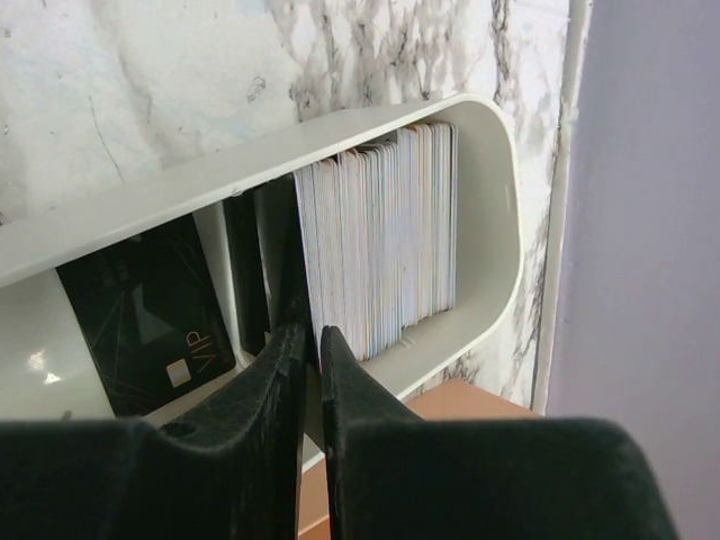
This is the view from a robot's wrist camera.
sensor-to-point column 530, row 390 distance (cm) = 41.8
point column 568, row 326 z-depth (cm) = 42.6
point column 559, row 390 camera distance (cm) = 44.3
distance camera to point column 333, row 243 (cm) = 17.9
deeper of point column 231, row 32 and point column 307, row 402 = point column 231, row 32
